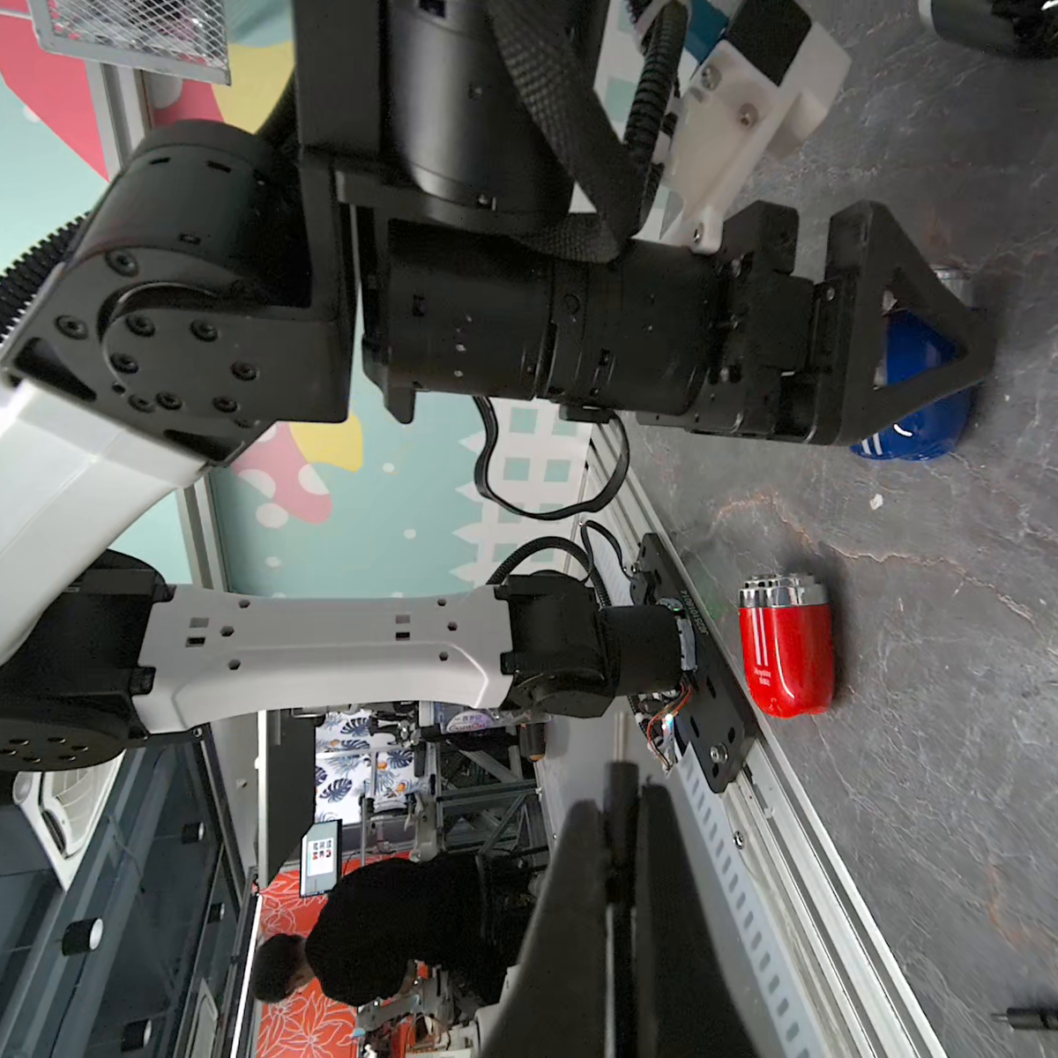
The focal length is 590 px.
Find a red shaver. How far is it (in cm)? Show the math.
Position in the image: (786, 604)
Opposite edges: (744, 648), (832, 642)
Span in pixels = √((832 - 744)² + (648 - 642)²) = 88 px
Actual span ≈ 4.5 cm
Depth = focal length × actual span / span in pixels = 590 × 4.5 / 88 = 30.2 cm
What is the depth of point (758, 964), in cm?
37.1
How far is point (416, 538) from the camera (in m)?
0.73
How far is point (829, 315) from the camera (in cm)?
18.3
